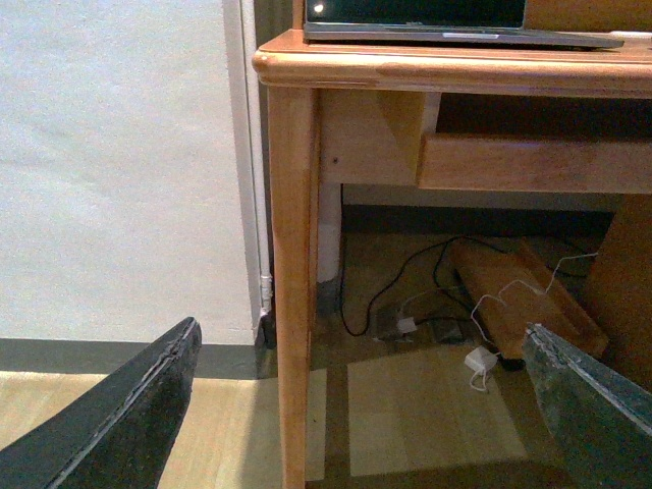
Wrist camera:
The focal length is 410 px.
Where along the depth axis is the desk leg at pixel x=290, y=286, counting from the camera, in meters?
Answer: It's about 0.454 meters away.
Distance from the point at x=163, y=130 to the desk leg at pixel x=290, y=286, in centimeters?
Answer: Approximately 39.4 centimeters.
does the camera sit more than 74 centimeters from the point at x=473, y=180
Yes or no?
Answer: no
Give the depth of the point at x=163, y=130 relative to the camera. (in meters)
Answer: Looks like 0.668 meters.
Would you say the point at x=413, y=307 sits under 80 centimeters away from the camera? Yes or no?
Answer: no
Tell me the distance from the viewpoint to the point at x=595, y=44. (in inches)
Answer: It's roughly 14.8 inches from the lens.
